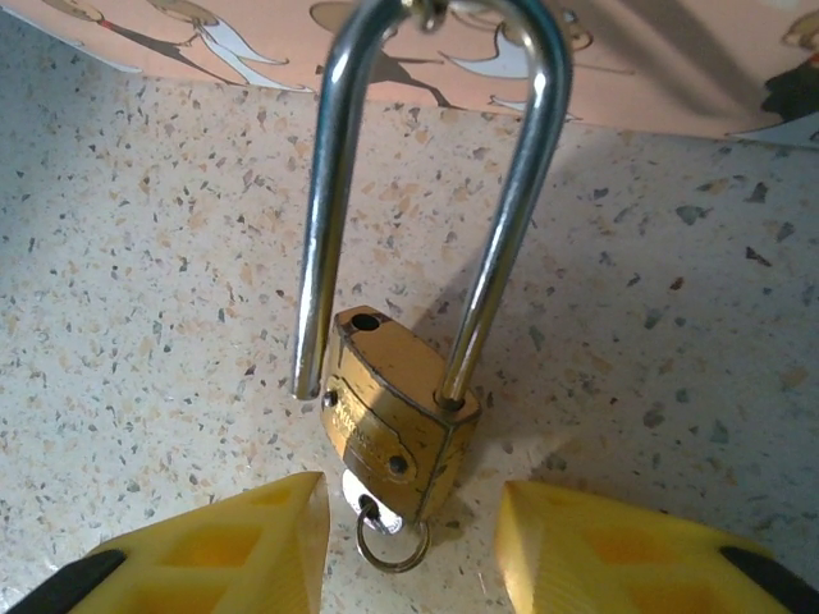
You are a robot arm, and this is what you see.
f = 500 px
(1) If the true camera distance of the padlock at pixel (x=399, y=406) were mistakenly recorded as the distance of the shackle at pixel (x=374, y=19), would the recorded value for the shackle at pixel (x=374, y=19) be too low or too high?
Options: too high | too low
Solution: too high
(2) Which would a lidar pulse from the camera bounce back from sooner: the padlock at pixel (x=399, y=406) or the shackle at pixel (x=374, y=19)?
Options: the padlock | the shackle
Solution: the shackle
